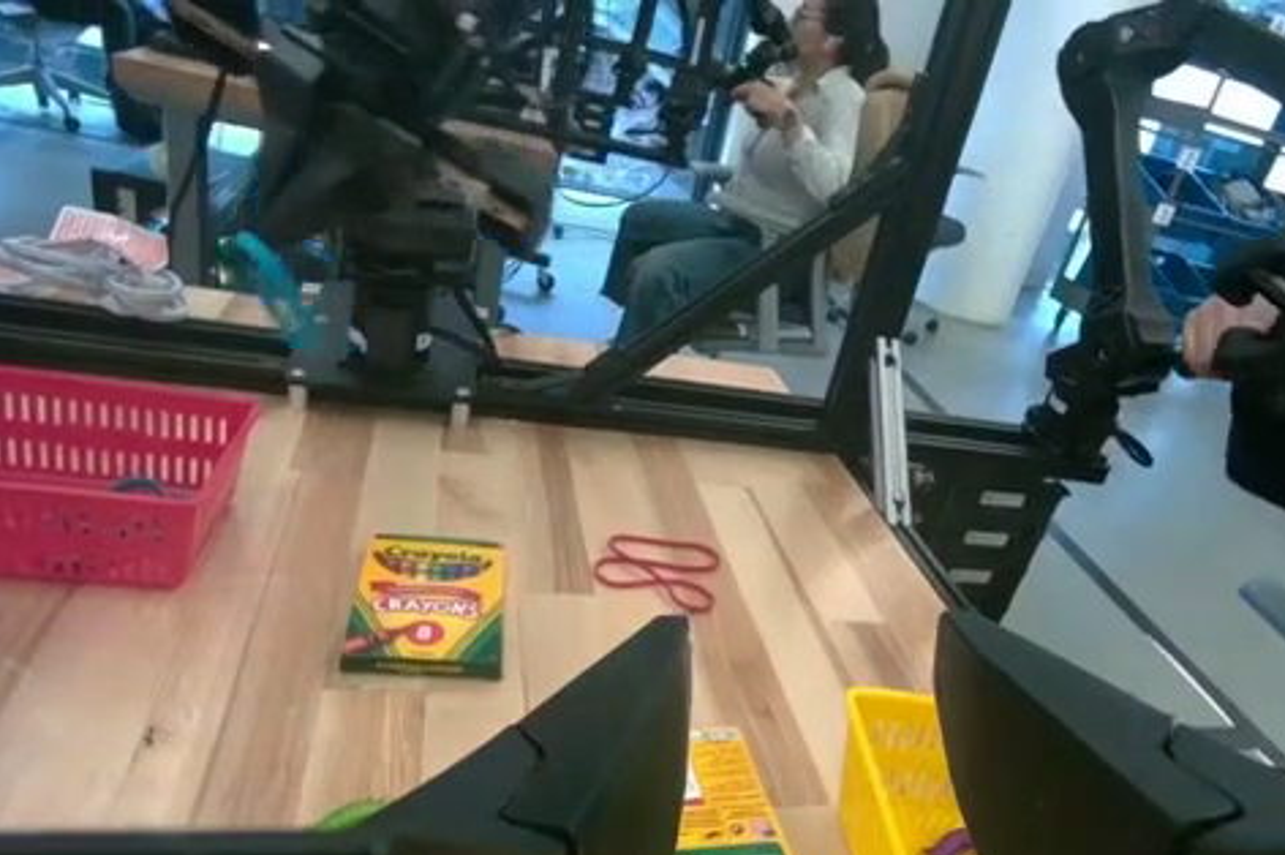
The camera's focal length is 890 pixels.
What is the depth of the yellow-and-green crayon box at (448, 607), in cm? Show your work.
Real size ~ 6.9 cm
Edge pixels: (355, 602), (501, 610)
Size in pixels = sqrt((501 - 355)**2 + (610 - 602)**2) = 146 px
Distance from the camera = focal length * real size / size in pixels = 890 * 6.9 / 146 = 42.1 cm
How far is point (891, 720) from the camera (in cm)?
38.8
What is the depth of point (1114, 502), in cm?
321.9
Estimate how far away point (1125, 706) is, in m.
0.078
